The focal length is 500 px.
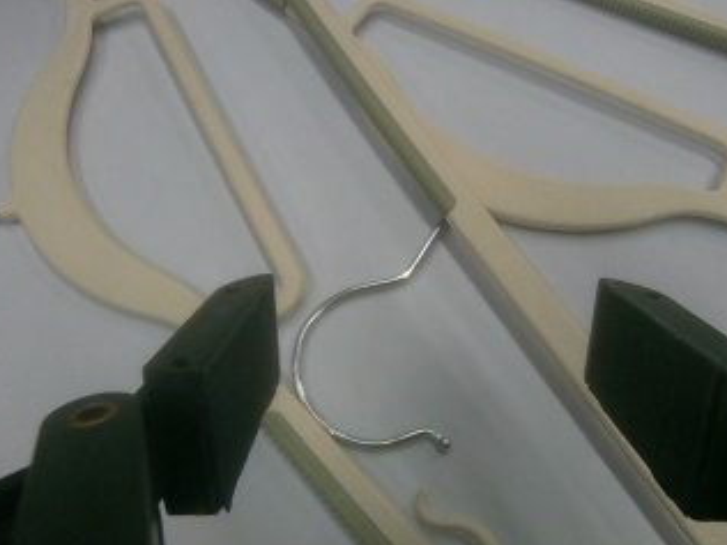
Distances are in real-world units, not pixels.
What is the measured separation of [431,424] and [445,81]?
0.126m

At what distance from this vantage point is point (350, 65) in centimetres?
18.8

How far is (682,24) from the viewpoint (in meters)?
0.193

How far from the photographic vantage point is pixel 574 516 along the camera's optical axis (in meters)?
0.122

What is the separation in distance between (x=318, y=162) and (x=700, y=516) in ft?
0.467

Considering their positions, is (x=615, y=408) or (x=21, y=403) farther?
(x=21, y=403)

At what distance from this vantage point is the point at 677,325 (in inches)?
2.96

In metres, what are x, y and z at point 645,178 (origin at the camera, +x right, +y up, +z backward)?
(0.096, 0.032, -0.165)

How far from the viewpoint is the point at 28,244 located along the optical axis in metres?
0.164

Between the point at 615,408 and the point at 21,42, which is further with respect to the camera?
the point at 21,42

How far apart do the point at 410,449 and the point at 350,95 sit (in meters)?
0.126

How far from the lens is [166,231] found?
164 mm

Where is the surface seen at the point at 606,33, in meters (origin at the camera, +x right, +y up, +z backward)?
(0.098, 0.096, -0.196)

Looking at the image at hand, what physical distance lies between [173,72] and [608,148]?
0.536 ft

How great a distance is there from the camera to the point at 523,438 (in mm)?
131

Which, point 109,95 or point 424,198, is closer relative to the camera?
point 424,198

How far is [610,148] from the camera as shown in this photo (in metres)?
0.171
